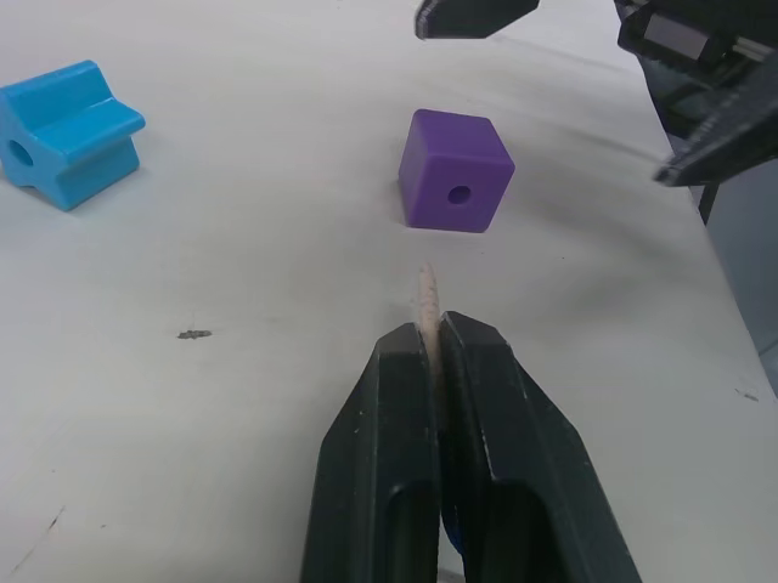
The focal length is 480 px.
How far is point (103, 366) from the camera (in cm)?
11.0
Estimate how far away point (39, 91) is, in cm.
12.8
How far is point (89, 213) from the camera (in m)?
0.143
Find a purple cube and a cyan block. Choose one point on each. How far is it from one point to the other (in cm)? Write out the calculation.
Purple cube: at (457, 167), depth ≈ 14.9 cm
Cyan block: at (66, 130), depth ≈ 13.3 cm
Gap across the image ≈ 11.0 cm
Depth gap = 14.9 − 13.3 = 1.6 cm
Distance = √(gap across the image² + depth gap²) = √(11.0² + 1.6²) = 11.1 cm
